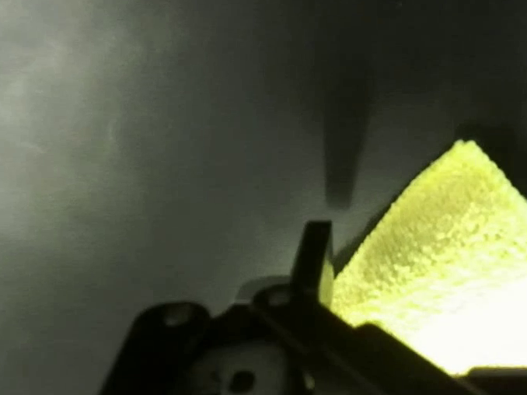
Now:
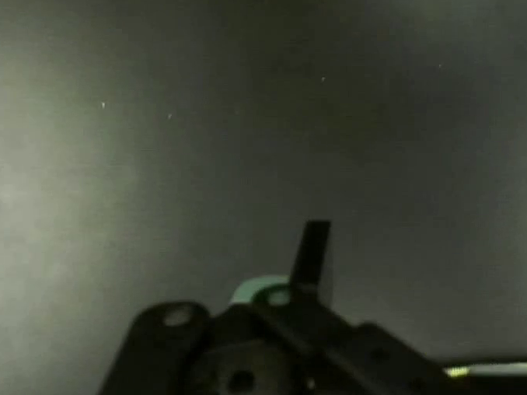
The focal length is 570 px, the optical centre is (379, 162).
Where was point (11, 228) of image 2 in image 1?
out of view
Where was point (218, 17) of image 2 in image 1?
out of view
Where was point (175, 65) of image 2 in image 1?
out of view
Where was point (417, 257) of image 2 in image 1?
hidden
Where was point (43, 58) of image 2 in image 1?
out of view
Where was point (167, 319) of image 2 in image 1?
on the gripper
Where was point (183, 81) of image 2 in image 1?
out of view
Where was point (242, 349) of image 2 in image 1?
on the gripper
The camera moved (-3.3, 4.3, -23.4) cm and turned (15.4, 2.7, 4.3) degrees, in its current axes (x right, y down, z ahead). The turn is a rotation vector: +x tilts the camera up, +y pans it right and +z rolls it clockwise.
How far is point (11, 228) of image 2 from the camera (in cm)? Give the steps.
Same point in image 1: out of view, so can't triangulate
Depth by eye ≈ 40.1 cm
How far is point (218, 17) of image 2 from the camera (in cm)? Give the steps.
Same point in image 1: out of view, so can't triangulate
Depth by eye ≈ 37.5 cm
